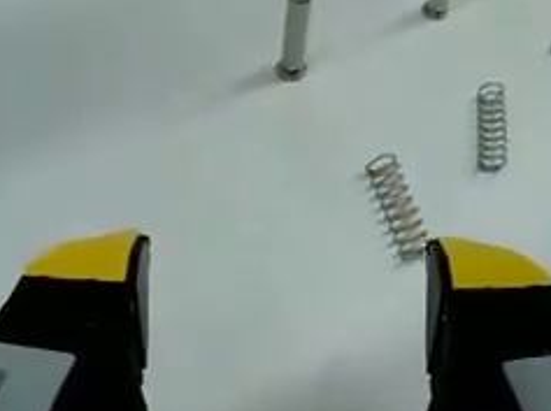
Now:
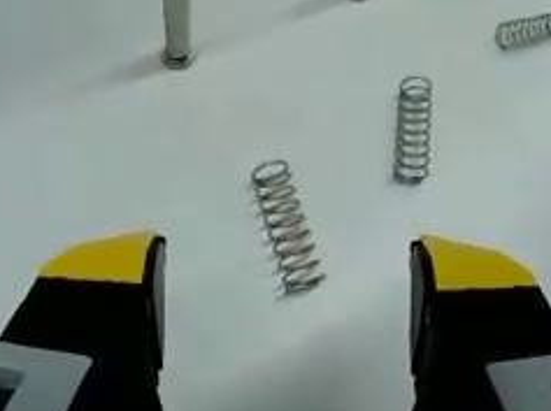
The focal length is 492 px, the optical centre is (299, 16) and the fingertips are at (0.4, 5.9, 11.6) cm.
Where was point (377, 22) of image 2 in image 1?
[453, 37]
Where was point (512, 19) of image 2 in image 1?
out of view
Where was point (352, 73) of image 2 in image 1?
[434, 82]
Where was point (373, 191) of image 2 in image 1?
[461, 179]
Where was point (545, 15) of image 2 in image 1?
out of view
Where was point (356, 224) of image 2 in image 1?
[449, 205]
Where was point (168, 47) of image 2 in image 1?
[283, 61]
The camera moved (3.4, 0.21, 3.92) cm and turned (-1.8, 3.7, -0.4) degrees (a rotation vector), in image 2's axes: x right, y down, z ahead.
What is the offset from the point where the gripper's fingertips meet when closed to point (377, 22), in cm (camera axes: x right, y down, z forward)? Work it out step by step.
Match in image 1: (453, 37)
Lens distortion: too large to triangulate
Depth ~ 26.8 cm
Right of the camera = (x - centre x) * depth / focal length = (377 - 299) * 26.8 / 492 = 4.2 cm
Down from the camera = (y - centre y) * depth / focal length = (22 - 16) * 26.8 / 492 = 0.3 cm
Offset = (right, down, depth) - fingertips = (4.2, 0.3, 26.8) - (0.4, 5.9, 11.6) = (3.8, -5.6, 15.2) cm
Would closing now pinch that exact spot? no
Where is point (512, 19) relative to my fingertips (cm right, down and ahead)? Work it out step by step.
Match in image 1: out of view, so can't triangulate
Depth ~ 28.7 cm
Right of the camera ~ 13.3 cm
Down from the camera ~ 0.2 cm
Offset = (right, down, depth) - fingertips = (13.3, 0.2, 28.7) - (0.4, 5.9, 11.6) = (12.9, -5.7, 17.1) cm
Would closing now pinch that exact spot? no
